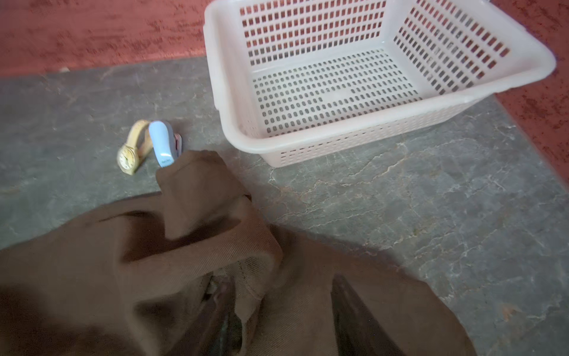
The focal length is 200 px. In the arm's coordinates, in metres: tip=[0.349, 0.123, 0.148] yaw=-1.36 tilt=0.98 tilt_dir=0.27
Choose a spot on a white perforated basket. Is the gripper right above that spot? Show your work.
White perforated basket: at (330, 76)
Going straight down, the gripper lands at: (289, 290)
Gap right in the image ≈ 0.079 m
Gap up in the image ≈ 0.309 m
Image right, in the arm's axes = (cos(yaw), sin(yaw)) = (cos(-1.36), sin(-1.36)) = (0.209, -0.978)
Image up, in the arm's axes = (-sin(yaw), cos(yaw)) = (0.978, 0.209)
Move = gap right * image right + gap up * image up = 0.079 * (0.209, -0.978) + 0.309 * (0.978, 0.209) = (0.319, -0.013) m
Goal = tip + move = (0.349, 0.123) + (0.319, -0.013) = (0.668, 0.110) m
Distance to move = sqrt(0.319^2 + (-0.013)^2) = 0.319 m
Lined up (within 0.02 m)? 0.319 >= 0.02, so no
